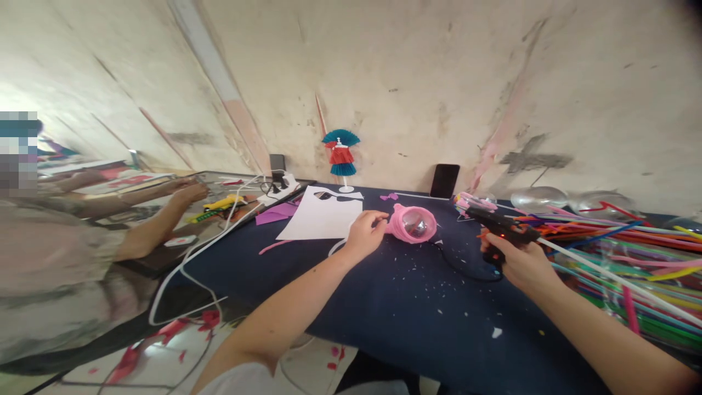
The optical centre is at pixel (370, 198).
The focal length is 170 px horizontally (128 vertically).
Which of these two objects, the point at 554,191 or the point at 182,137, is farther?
the point at 182,137

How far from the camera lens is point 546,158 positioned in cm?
47.2

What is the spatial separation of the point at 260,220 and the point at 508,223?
618 millimetres

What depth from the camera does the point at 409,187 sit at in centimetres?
66.2

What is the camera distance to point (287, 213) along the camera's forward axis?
564 mm

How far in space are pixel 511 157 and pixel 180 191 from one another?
103.2cm

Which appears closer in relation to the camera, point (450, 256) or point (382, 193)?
point (450, 256)

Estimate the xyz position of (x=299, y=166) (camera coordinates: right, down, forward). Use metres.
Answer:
(-0.319, -0.188, 0.769)

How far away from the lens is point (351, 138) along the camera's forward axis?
0.56m

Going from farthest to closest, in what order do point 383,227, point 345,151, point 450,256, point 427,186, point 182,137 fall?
point 182,137 → point 427,186 → point 345,151 → point 450,256 → point 383,227

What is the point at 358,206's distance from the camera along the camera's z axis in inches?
23.50

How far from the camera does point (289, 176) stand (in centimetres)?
69.1

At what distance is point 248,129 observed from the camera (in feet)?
2.35

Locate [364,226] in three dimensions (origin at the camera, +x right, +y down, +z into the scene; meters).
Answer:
(-0.011, 0.071, 0.316)

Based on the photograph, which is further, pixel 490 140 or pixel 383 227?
pixel 490 140

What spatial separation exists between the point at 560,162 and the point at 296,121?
0.84m

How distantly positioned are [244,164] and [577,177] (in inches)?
51.21

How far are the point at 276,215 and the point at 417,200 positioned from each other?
0.48m

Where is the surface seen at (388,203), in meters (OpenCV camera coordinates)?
(0.062, 0.026, 0.596)

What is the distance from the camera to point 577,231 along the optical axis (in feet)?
1.20

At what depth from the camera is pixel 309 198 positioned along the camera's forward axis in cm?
61.4

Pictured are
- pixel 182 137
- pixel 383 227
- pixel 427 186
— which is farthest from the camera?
pixel 182 137

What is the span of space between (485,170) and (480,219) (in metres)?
0.35
